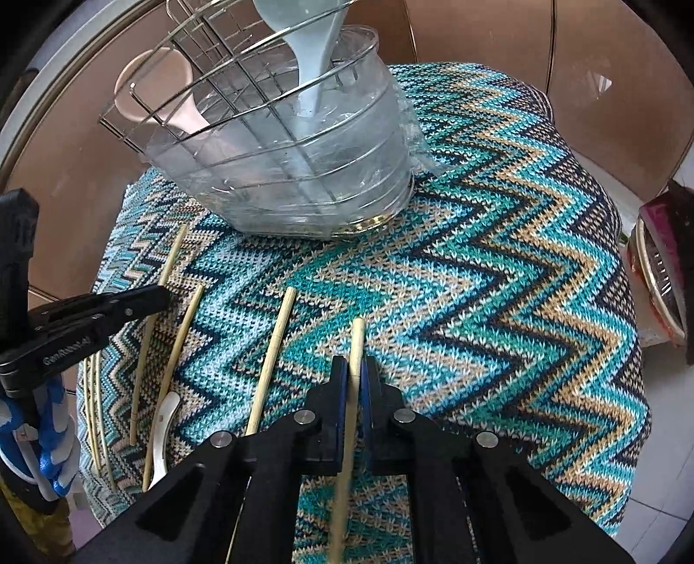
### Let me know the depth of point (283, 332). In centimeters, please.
15.1 cm

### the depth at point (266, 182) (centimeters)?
11.5 cm

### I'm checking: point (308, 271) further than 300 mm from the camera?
Nope

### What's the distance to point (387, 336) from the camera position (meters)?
0.134 m

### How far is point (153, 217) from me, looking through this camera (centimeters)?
25.4 cm

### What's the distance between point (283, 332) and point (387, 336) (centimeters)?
5.9 cm

